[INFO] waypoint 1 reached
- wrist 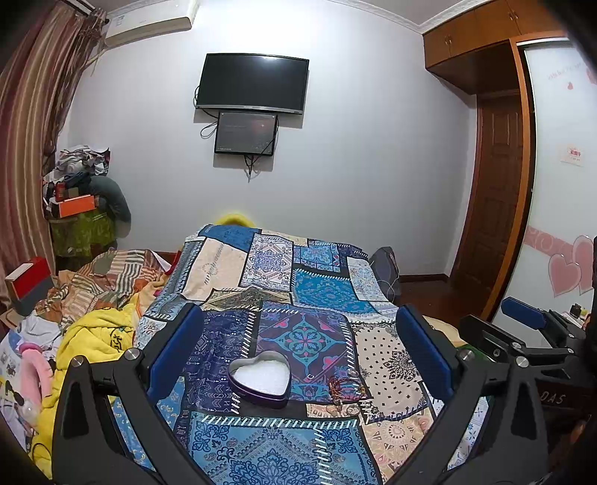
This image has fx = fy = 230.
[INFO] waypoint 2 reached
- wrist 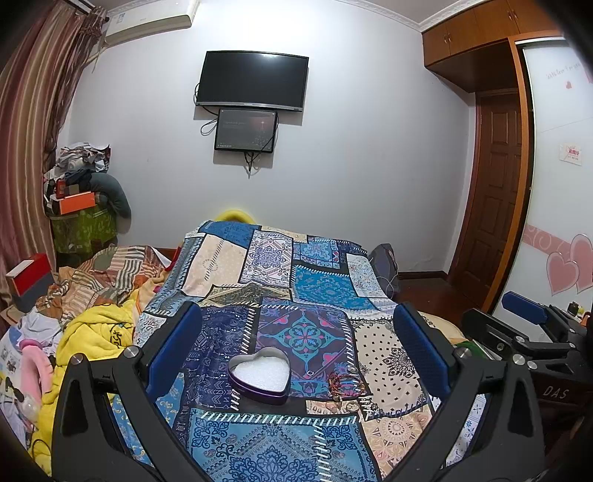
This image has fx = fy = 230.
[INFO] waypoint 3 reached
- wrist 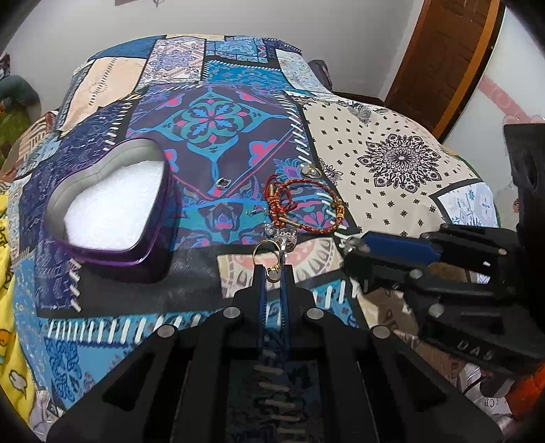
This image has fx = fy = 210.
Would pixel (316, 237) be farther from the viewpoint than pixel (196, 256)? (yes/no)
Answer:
Yes.
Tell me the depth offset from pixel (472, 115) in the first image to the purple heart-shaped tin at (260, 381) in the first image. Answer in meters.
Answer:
-1.31 m.
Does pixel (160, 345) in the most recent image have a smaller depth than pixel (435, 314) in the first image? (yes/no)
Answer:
Yes.
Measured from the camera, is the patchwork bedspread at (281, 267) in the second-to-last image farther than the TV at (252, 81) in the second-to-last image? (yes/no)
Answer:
No.
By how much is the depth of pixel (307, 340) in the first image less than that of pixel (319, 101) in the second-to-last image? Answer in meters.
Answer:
0.99 m.
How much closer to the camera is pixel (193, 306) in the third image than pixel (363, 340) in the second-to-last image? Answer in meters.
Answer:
0.33 m.
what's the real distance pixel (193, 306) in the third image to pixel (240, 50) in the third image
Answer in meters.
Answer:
0.69 m.
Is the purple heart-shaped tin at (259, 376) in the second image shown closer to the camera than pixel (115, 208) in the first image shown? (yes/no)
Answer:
Yes.
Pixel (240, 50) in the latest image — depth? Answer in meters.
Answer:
0.50 m.
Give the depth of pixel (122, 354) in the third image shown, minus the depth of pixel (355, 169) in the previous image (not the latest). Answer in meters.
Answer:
-1.54 m.
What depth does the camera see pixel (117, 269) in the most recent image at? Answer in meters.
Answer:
0.09 m.
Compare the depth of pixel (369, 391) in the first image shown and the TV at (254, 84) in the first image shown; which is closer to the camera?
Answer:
Pixel (369, 391) in the first image shown.
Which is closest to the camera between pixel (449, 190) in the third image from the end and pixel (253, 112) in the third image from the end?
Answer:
Pixel (253, 112) in the third image from the end.
